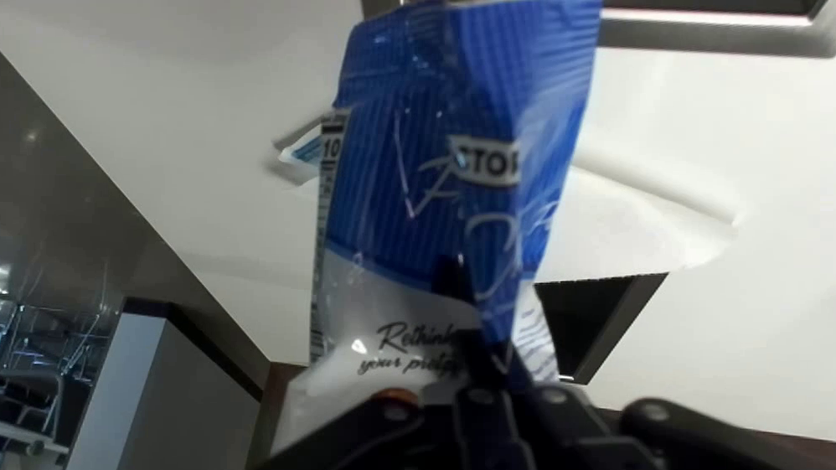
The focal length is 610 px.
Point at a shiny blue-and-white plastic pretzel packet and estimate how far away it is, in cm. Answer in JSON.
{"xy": [451, 122], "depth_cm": 12.8}
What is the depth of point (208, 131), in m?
0.359
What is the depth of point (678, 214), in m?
0.341
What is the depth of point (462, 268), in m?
0.145
